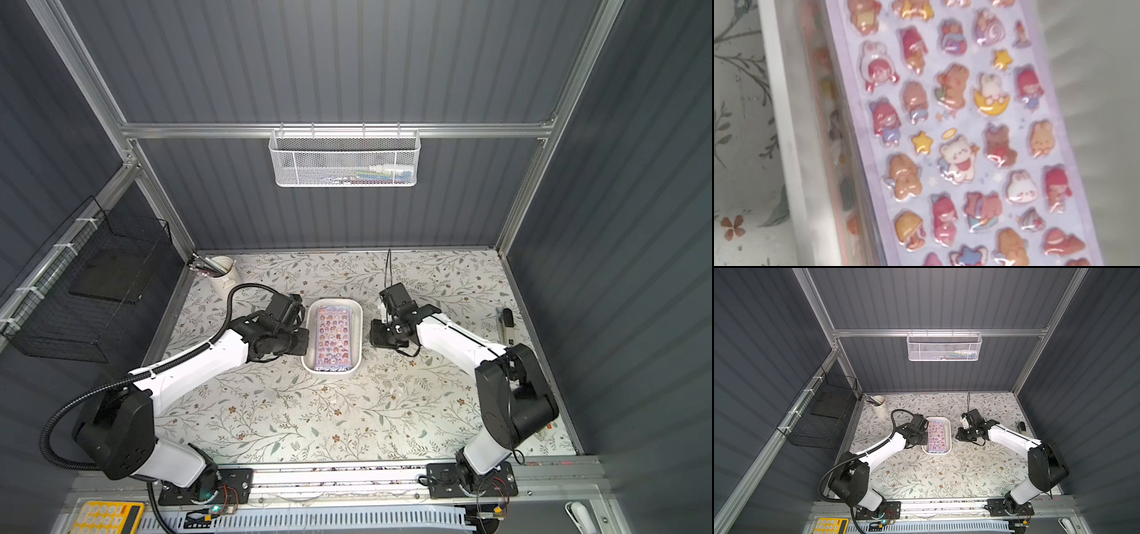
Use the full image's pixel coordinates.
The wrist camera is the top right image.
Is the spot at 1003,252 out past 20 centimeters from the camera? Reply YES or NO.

NO

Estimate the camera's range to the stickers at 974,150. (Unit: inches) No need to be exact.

6 inches

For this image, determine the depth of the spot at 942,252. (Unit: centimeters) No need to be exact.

15 centimeters

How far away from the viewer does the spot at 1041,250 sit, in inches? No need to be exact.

7 inches

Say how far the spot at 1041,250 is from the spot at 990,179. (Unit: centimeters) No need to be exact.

4 centimeters

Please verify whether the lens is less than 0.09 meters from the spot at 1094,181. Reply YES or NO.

NO

